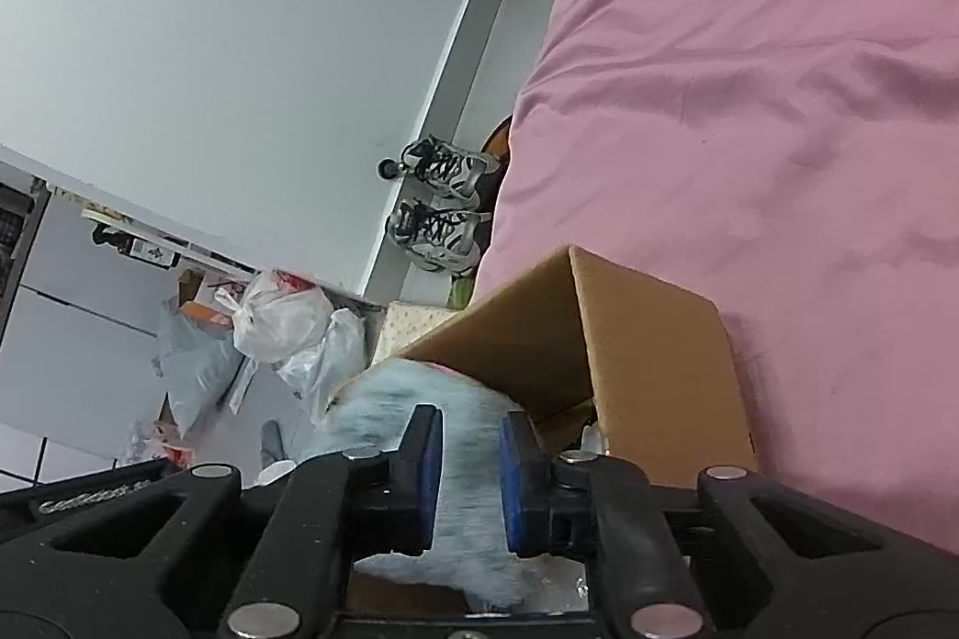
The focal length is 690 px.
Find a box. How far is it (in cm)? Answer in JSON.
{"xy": [670, 364], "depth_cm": 20.2}
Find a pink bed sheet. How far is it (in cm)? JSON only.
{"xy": [859, 78], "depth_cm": 22.5}
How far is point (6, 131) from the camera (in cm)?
96.5
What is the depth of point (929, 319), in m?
0.186
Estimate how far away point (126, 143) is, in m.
1.094
